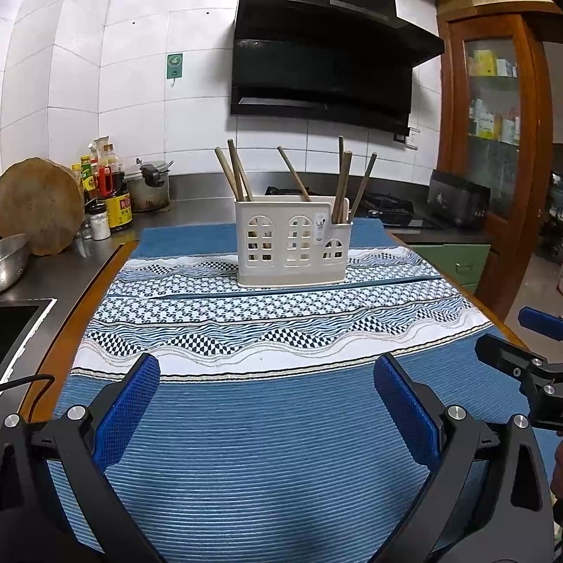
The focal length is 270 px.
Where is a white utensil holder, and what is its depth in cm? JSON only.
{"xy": [288, 241], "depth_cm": 41.6}
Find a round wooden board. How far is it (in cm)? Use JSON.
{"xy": [43, 214], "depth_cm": 54.9}
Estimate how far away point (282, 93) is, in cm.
94.8
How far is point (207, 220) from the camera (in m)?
0.857
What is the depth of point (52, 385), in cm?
24.1
